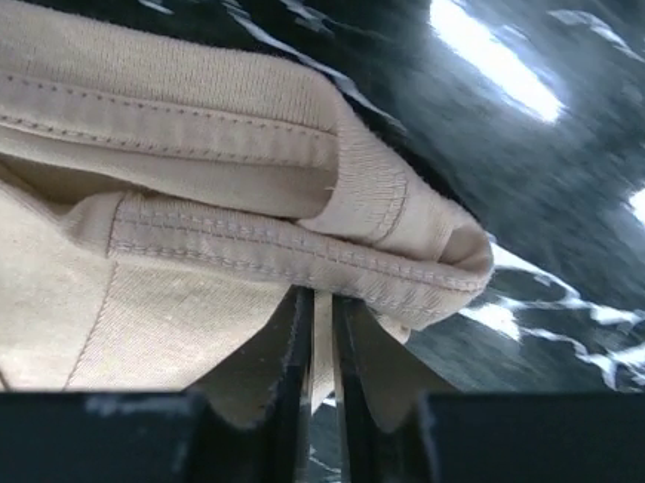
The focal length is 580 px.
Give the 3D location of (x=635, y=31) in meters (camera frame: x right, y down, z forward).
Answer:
(0.061, -0.041, 0.110)

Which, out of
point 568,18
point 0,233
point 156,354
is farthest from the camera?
point 156,354

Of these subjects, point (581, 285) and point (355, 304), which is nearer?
point (355, 304)

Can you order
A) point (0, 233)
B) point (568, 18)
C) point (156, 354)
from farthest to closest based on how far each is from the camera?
point (156, 354) → point (0, 233) → point (568, 18)

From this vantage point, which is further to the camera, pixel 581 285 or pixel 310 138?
pixel 581 285

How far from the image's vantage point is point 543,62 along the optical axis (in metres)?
0.11

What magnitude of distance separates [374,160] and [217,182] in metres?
0.03

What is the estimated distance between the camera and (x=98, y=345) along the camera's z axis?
0.509ft

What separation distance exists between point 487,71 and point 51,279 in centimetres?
11.0

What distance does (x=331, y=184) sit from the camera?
0.406ft

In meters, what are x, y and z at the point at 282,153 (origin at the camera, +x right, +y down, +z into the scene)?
(-0.008, -0.018, 0.119)

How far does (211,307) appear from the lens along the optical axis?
0.14m

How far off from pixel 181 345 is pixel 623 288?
117 mm

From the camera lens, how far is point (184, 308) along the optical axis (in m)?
0.14

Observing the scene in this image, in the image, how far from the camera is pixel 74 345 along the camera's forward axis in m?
0.16

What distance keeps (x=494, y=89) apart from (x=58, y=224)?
0.316ft

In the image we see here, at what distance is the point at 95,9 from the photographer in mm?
109

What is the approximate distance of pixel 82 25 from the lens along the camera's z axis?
108mm

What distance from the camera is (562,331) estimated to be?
0.533ft

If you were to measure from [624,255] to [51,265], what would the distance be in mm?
140

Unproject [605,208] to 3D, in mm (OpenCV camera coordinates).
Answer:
(67, -8, 136)

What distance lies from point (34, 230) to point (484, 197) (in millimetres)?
102

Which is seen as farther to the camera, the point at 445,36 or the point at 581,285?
the point at 581,285
